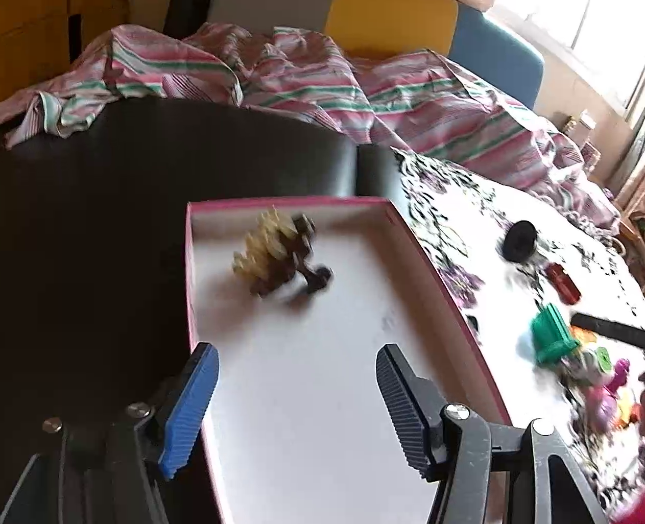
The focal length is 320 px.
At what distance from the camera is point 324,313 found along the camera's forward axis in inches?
9.15

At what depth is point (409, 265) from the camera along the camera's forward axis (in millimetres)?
275

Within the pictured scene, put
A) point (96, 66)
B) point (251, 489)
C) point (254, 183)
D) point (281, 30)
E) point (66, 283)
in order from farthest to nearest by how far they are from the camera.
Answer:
point (281, 30) → point (96, 66) → point (254, 183) → point (66, 283) → point (251, 489)

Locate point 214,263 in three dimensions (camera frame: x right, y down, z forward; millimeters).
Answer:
(-84, 1, 236)

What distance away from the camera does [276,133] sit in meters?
0.417

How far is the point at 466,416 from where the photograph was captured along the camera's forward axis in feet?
0.232

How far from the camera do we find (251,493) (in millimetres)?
139

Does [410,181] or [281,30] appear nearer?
[410,181]

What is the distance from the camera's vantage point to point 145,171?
301mm

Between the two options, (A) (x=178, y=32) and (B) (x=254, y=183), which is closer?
(B) (x=254, y=183)

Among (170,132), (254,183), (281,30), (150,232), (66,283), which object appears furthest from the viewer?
(281,30)

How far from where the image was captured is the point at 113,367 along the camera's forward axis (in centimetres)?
16.8

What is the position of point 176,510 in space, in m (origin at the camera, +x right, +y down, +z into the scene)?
(-0.080, 0.144, 0.123)

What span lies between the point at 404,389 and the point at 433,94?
2.440 ft

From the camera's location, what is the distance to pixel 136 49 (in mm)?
452

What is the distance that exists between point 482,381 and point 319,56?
70.9cm

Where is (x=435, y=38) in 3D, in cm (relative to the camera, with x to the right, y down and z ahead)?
(36.0, -67.6, 73.3)

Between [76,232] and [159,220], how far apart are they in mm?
85

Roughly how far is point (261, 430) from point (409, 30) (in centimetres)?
101.7

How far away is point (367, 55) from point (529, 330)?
843 mm

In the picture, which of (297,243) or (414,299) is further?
(414,299)

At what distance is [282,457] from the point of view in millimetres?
158

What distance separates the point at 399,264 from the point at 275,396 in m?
0.162
